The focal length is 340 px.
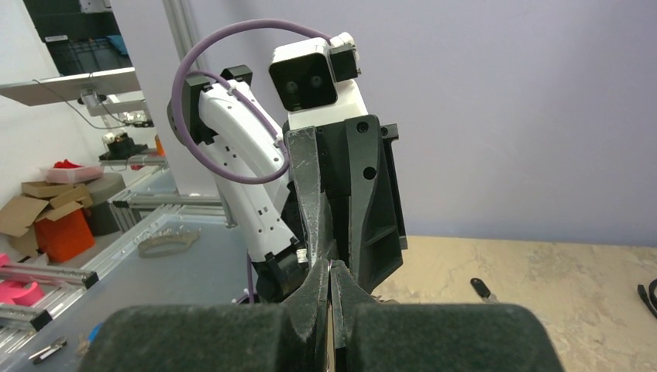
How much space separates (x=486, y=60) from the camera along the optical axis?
23.24 inches

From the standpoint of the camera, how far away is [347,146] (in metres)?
0.221

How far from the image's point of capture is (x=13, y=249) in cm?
216.7

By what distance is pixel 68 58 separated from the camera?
8.282 feet

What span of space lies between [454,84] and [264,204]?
0.410 m

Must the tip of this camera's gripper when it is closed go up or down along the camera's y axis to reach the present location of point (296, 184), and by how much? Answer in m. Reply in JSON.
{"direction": "up", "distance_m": 0.030}

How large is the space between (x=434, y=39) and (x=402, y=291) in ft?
1.500

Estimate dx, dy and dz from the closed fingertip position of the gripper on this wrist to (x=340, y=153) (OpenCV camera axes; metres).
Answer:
(0.006, -0.050, 0.075)

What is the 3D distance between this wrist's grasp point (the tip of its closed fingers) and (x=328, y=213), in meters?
0.057

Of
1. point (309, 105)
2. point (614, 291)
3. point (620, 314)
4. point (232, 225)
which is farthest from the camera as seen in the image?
point (232, 225)

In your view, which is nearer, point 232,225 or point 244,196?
point 244,196

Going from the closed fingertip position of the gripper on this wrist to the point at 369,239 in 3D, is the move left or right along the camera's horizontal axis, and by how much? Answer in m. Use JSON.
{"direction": "right", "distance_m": 0.022}

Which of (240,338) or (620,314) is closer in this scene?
(240,338)

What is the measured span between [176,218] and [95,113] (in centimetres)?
55.2

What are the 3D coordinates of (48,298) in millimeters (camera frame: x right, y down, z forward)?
(-602, 227, 698)

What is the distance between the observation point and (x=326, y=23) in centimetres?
62.9

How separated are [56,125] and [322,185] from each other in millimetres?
3079

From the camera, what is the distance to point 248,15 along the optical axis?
2.155ft

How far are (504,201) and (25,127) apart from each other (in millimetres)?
2964

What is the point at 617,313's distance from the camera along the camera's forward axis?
1.724ft

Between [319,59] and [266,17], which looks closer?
[319,59]

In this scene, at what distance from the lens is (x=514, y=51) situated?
1.882 feet

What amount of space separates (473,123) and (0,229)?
2.813 metres

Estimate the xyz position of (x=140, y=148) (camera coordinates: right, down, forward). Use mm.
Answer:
(-966, -210, 1661)

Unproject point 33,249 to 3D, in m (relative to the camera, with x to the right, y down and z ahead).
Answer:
(-2.012, 0.391, 2.221)

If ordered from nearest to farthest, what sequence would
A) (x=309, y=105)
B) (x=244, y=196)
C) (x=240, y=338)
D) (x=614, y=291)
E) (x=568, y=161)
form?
(x=240, y=338), (x=309, y=105), (x=244, y=196), (x=614, y=291), (x=568, y=161)

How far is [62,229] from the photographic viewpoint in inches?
88.22
